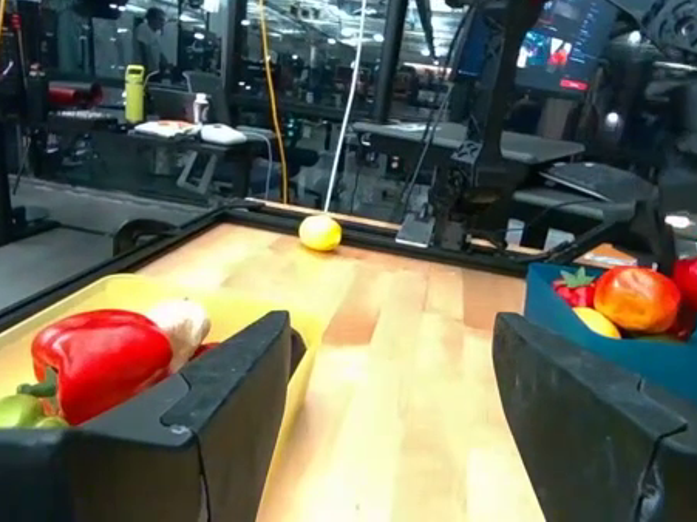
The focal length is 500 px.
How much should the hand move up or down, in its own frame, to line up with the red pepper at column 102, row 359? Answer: Down by 10.9 centimeters
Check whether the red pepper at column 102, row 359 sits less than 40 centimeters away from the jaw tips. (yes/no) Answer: Yes
